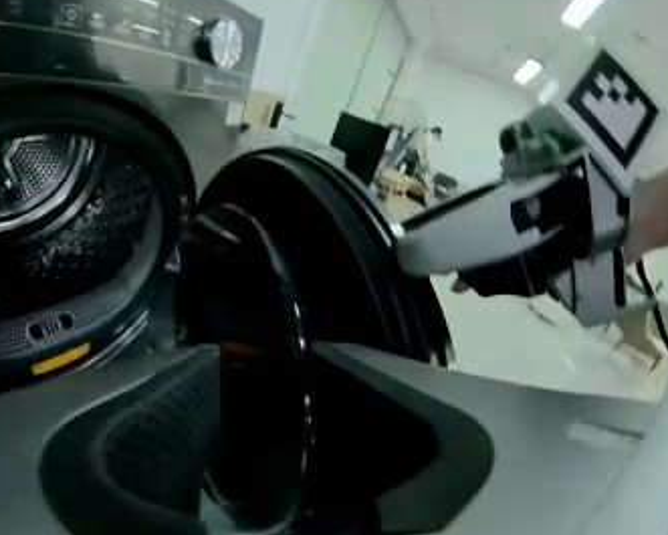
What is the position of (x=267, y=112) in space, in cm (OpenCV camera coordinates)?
(-37.8, -92.4, 162.4)

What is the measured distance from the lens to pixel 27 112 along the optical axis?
0.16 m

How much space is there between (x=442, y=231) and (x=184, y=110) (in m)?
0.33

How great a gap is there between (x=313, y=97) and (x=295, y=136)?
993 mm

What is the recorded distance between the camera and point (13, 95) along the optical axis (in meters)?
0.14

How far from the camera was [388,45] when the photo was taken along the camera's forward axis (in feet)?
11.73

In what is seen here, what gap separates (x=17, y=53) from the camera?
117mm

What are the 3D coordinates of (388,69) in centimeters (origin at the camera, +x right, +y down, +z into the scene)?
(94.6, -292.7, 403.5)

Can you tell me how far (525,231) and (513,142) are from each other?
92mm

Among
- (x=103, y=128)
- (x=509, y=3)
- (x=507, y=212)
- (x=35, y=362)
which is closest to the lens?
(x=507, y=212)

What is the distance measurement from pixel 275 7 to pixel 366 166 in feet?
3.92

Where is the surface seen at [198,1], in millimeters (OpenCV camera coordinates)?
(-144, -300, 237)

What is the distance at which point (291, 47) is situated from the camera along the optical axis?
5.179 ft

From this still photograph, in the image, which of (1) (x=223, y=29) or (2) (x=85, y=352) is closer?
(1) (x=223, y=29)

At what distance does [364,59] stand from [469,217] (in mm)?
3846

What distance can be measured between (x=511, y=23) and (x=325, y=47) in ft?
9.11

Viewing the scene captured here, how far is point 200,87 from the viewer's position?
1.034ft

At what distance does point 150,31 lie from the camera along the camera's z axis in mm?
210

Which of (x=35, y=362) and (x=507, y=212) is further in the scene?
(x=35, y=362)

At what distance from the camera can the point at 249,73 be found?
15.15 inches

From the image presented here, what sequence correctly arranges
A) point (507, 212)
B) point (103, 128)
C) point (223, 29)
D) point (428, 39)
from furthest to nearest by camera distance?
point (428, 39), point (223, 29), point (103, 128), point (507, 212)

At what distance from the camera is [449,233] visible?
16.4 centimetres

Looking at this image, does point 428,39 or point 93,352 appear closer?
point 93,352
